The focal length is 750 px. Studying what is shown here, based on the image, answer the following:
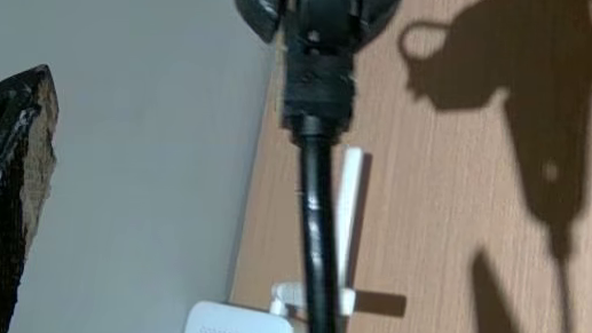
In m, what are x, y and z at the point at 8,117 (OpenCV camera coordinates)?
(-0.041, -0.007, 0.104)

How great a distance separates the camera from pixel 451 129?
515mm

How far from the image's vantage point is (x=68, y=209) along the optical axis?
55.6 cm

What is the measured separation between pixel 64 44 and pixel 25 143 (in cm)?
48.1

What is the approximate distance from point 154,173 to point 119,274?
8.4cm

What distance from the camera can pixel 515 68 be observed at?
490mm

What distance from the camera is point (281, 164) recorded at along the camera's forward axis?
2.093ft

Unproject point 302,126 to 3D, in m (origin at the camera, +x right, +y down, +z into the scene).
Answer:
(0.001, -0.007, 0.122)

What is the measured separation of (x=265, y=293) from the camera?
61.7 centimetres

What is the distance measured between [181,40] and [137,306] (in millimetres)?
221

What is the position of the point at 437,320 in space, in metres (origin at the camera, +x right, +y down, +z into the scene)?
(0.091, 0.099, 0.488)

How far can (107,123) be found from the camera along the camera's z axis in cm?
57.8

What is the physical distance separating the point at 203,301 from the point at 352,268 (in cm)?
15.1

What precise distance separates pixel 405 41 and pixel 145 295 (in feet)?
0.94

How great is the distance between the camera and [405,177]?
536 millimetres

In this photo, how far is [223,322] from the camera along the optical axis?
1.932ft

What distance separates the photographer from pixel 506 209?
1.542ft

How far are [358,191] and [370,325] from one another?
9.8 cm
